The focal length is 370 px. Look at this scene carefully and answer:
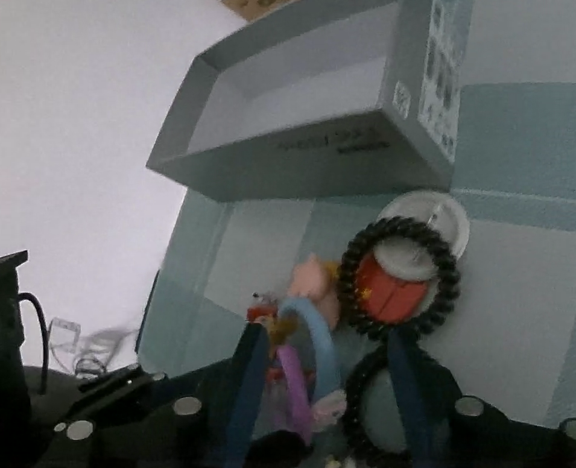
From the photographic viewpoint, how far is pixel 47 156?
2.577ft

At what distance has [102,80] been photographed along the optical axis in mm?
843

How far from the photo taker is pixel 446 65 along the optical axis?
0.144 meters

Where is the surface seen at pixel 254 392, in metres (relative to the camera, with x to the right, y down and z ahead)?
(-0.010, 0.042, 0.093)

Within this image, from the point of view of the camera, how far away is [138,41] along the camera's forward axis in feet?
2.890

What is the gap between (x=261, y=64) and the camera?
242 millimetres

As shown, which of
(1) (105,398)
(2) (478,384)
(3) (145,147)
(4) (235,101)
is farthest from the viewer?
(3) (145,147)

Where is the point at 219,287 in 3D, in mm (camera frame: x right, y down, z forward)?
(-45, 34, 236)

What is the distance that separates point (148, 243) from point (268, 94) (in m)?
0.841

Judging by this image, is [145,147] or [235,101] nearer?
[235,101]

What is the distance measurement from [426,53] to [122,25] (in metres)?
1.014

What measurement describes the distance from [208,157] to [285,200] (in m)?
0.055

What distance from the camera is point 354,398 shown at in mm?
140

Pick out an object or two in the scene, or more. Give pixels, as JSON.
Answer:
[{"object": "blue ring", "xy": [319, 350]}]

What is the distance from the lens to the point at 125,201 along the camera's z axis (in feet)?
3.103

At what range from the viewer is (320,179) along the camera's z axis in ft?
0.569

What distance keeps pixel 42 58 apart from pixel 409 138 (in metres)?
0.992

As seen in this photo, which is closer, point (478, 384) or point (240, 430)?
point (240, 430)
